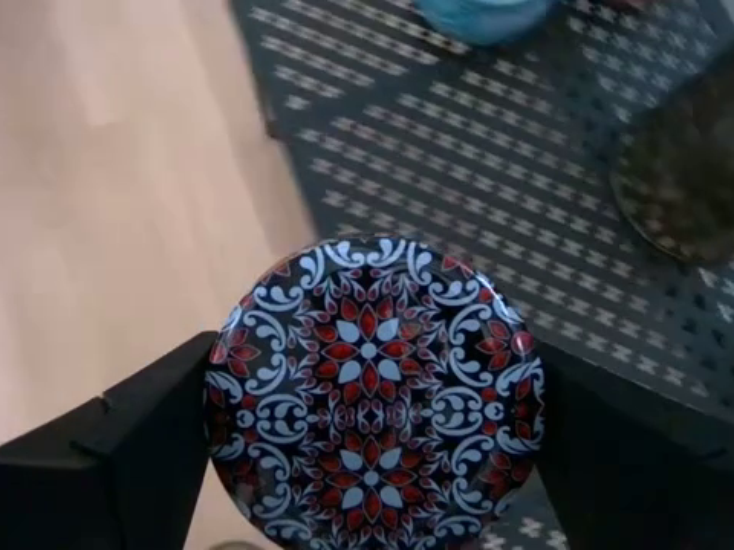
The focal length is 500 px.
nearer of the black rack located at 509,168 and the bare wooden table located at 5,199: The black rack.
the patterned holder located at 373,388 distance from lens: 8.4 centimeters.
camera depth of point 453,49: 23.1 centimeters.
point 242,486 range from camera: 8.3 centimeters.
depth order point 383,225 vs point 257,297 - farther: Point 383,225.
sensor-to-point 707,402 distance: 21.4 centimeters.
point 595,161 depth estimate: 22.8 centimeters.
